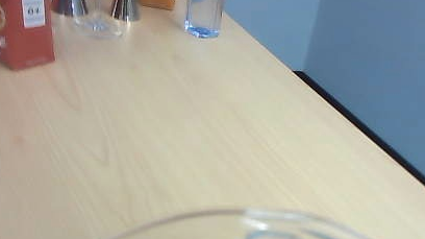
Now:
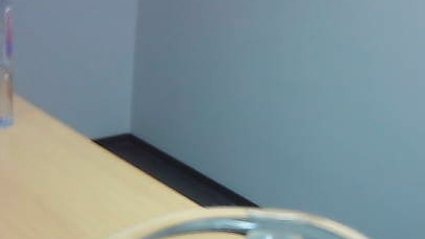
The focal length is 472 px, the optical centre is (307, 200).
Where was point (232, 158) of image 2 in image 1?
[397, 111]
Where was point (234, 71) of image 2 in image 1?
[420, 19]
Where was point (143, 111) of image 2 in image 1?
[319, 51]
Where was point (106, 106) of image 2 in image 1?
[287, 42]
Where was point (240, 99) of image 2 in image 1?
[419, 50]
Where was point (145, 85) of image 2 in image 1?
[326, 24]
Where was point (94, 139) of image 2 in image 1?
hidden
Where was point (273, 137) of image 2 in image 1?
out of view
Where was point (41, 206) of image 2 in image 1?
[234, 113]
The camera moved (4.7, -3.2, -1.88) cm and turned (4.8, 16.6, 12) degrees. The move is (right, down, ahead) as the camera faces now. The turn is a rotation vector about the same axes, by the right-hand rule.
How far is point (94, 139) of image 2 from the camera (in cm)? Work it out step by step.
Same point in image 1: hidden, so can't triangulate
Estimated depth ≈ 215.6 cm
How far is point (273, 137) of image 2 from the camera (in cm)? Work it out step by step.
Same point in image 1: out of view, so can't triangulate
Estimated depth ≈ 183.3 cm
